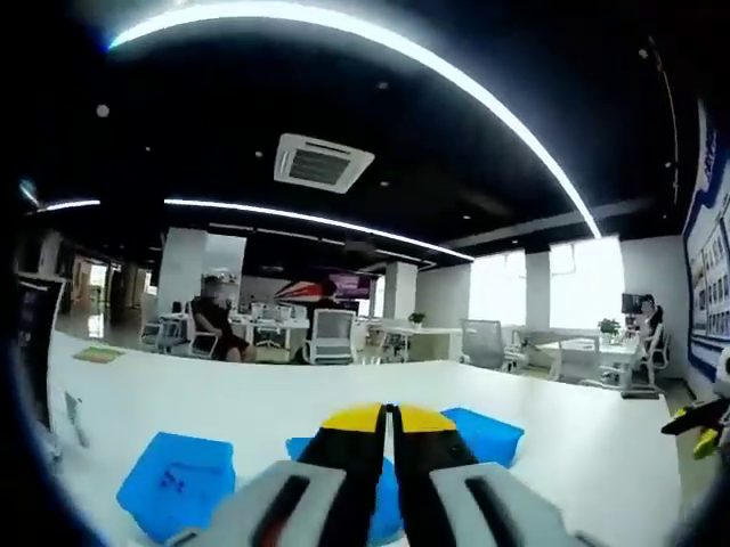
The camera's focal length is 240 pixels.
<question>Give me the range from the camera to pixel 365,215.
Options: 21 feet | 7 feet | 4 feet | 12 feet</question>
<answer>12 feet</answer>
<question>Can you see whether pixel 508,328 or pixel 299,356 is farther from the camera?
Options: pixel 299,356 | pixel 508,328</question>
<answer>pixel 508,328</answer>
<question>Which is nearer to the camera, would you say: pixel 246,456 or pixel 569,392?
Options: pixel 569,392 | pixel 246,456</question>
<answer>pixel 246,456</answer>
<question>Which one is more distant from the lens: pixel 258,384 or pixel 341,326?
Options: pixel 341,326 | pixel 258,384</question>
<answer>pixel 341,326</answer>
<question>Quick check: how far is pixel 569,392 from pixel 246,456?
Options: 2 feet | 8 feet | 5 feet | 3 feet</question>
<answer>3 feet</answer>
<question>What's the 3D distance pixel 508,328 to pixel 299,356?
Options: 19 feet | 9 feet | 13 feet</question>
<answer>13 feet</answer>
